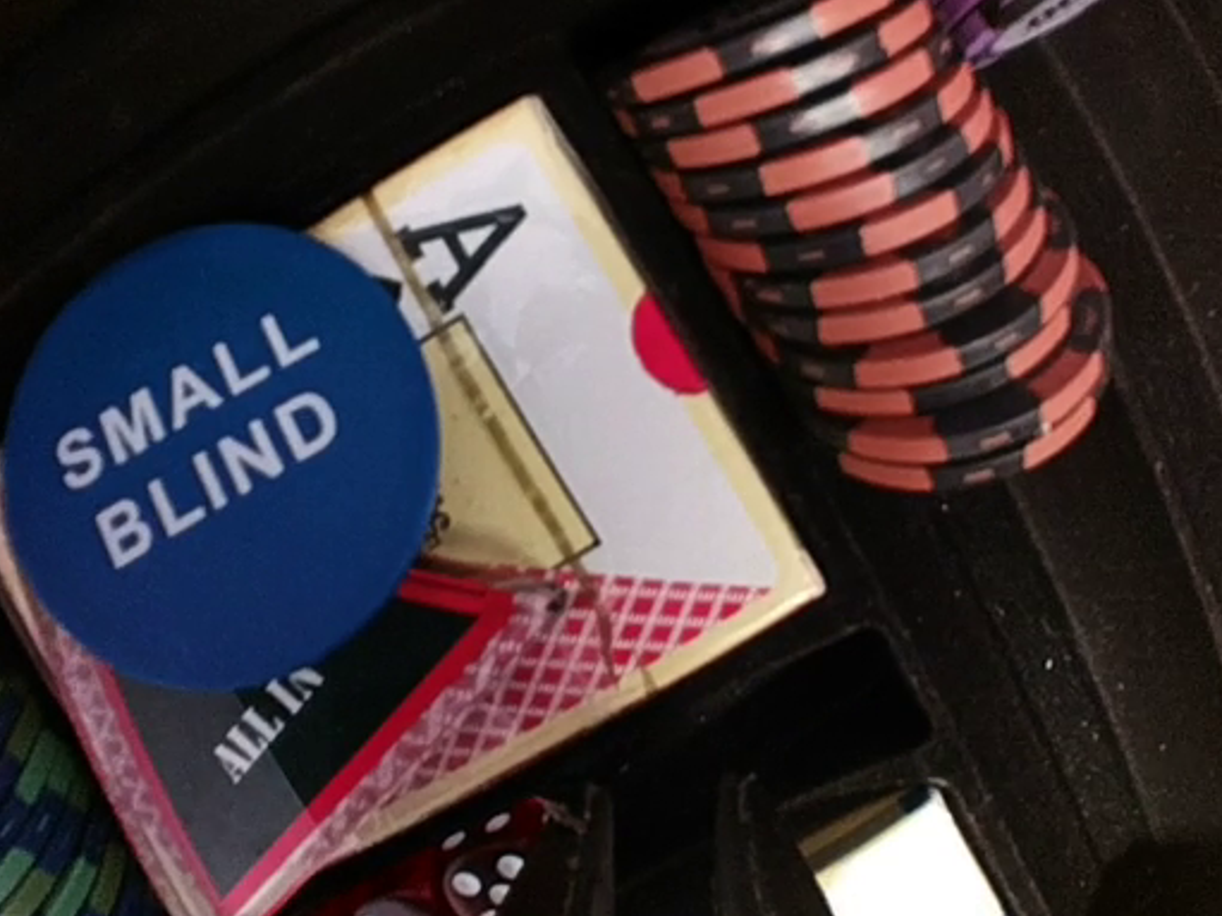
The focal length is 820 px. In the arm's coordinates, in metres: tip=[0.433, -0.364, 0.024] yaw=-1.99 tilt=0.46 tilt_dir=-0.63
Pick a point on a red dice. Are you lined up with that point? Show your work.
Red dice: pixel (419, 907)
Going straight down, the gripper lands at: (662, 802)
Error right in the image ≈ -0.033 m
Error up in the image ≈ -0.015 m
Image right, in the arm's axes = (cos(yaw), sin(yaw)) = (cos(-1.99), sin(-1.99)) = (-0.407, -0.913)
Image up, in the arm's axes = (-sin(yaw), cos(yaw)) = (0.913, -0.407)
Move = error right · image right + error up · image up = -0.033 · (-0.407, -0.913) + (-0.015) · (0.913, -0.407) = (0.000, 0.036) m
New position = tip + move = (0.433, -0.364) + (0.000, 0.036) = (0.433, -0.328) m
Length of the move = √(0.000² + 0.036²) = 0.036 m
Lined up (within 0.02 m)? 0.036 ≥ 0.02, so no
